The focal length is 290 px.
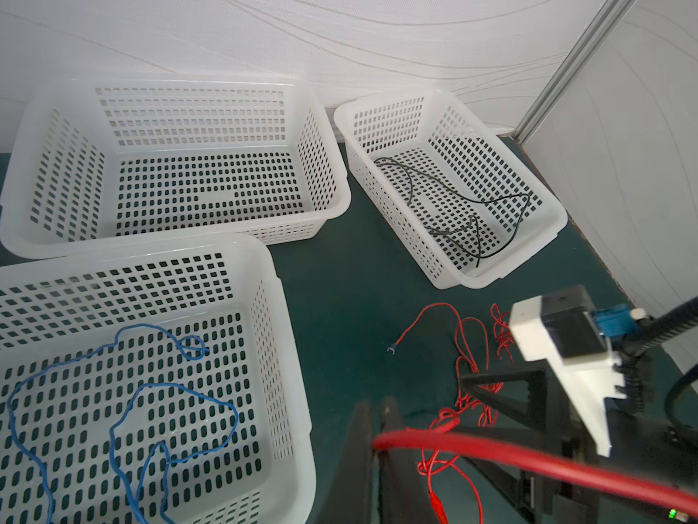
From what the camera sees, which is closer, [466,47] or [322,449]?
[322,449]

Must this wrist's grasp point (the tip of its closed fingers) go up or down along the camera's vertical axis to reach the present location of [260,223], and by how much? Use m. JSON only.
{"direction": "up", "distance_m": 0.090}

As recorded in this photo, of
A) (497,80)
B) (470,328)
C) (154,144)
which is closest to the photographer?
(470,328)

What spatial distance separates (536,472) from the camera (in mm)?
67

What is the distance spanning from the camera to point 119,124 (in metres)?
0.452

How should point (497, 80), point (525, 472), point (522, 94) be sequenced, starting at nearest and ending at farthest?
point (525, 472) < point (497, 80) < point (522, 94)

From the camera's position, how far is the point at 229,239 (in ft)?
1.085

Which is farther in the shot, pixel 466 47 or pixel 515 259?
pixel 466 47

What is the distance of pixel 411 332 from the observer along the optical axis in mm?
426

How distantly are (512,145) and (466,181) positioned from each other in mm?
242

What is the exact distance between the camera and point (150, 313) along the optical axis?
365 mm

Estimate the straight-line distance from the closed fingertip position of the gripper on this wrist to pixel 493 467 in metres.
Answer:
0.199

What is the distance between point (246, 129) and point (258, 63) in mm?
98

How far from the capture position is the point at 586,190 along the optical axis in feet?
2.008

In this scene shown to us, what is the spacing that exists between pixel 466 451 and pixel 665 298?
0.720 metres

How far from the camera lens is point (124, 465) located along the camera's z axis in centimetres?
31.1

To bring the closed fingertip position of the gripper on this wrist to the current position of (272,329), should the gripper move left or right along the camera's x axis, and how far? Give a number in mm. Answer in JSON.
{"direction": "left", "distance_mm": 81}

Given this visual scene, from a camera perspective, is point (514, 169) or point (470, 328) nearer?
point (470, 328)

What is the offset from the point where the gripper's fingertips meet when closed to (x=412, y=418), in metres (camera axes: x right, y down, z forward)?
(0.075, 0.138, 0.279)

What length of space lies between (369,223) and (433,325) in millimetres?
189

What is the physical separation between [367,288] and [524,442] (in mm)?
276

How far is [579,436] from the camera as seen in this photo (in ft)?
0.623

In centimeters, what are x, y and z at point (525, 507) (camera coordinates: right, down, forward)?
(4.8, 6.1, 7.7)

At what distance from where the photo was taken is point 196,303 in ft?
1.234

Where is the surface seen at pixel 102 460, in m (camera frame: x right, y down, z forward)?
(-0.238, 0.179, 0.311)

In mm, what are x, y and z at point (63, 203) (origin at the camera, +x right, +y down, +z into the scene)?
(-330, -64, 366)

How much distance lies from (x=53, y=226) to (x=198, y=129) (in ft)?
0.761
